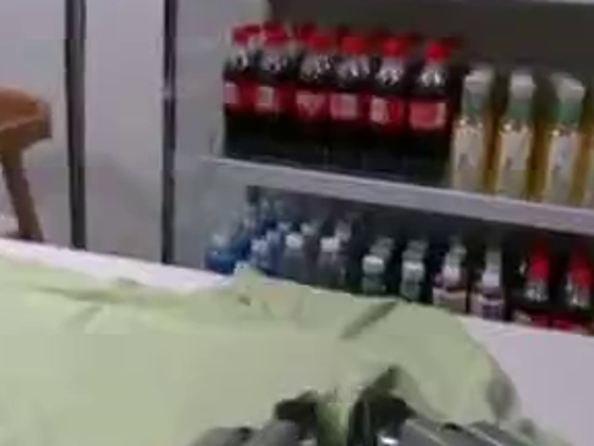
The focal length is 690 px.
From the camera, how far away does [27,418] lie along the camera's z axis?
12.64 inches

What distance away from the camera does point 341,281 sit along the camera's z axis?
4.184 ft

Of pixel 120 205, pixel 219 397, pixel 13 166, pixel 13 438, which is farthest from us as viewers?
pixel 120 205

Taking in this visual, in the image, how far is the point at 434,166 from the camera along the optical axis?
1.219 meters

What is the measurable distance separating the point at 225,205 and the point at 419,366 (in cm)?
109.1

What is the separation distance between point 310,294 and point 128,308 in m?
0.124

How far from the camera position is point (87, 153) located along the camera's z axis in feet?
6.777

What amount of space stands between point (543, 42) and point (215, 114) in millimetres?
687

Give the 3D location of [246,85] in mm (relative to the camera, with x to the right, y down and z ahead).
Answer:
(-89, -244, 1251)

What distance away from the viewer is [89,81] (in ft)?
6.579

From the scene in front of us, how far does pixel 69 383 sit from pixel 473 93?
3.105 feet

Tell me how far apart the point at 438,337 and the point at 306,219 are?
1.020 meters

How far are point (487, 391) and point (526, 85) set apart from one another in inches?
34.80

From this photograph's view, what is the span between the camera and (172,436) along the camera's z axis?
1.025 ft

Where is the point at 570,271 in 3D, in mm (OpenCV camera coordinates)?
(492, 87, 1204)

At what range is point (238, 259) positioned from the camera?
1.337 metres

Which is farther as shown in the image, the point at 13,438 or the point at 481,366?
the point at 481,366

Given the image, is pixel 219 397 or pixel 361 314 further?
pixel 361 314

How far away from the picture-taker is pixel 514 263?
1.283 m

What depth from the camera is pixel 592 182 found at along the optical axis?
1.108 meters

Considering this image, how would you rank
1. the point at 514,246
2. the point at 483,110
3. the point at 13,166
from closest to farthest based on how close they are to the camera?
1. the point at 483,110
2. the point at 514,246
3. the point at 13,166

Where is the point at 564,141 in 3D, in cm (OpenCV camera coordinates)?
(43.9, -13.3, 111.2)

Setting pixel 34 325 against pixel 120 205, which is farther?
pixel 120 205
